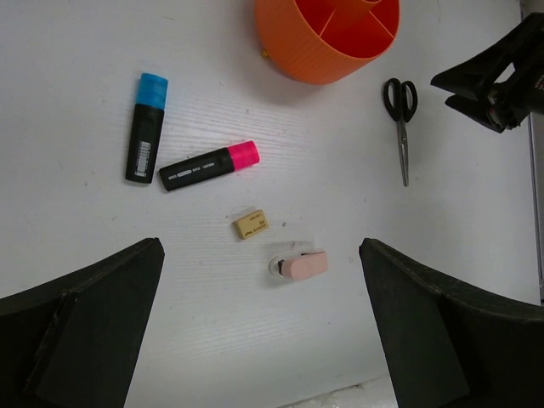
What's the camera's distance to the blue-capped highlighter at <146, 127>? Estimated at 31.1 centimetres.
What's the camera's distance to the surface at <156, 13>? Estimated at 33.5 centimetres.
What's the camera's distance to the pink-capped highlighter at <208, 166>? Estimated at 33.6 centimetres.
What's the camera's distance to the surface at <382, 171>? Estimated at 46.5 centimetres.
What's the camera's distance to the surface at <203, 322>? Estimated at 33.8 centimetres.
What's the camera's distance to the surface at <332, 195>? Estimated at 42.3 centimetres.
